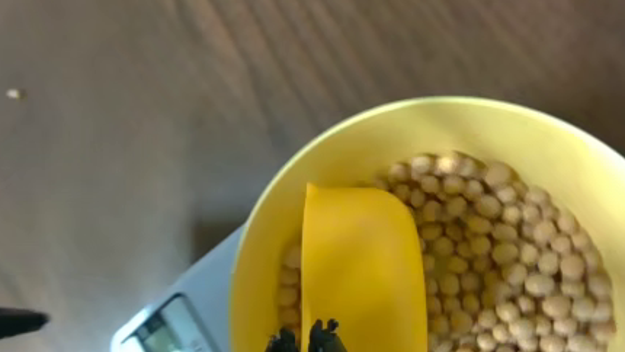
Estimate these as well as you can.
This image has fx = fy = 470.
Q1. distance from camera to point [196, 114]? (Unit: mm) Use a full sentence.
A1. Point [196, 114] is at a depth of 251 mm.

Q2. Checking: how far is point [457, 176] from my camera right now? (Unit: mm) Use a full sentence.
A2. In this image, the depth of point [457, 176] is roughly 156 mm.

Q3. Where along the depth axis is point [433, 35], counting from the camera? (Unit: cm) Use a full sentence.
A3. Point [433, 35] is at a depth of 21.4 cm.

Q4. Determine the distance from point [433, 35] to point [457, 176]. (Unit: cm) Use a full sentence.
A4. The segment joining point [433, 35] and point [457, 176] has a length of 8.6 cm.

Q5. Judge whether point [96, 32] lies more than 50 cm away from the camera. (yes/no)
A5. No

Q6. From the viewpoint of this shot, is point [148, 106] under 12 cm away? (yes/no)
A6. No

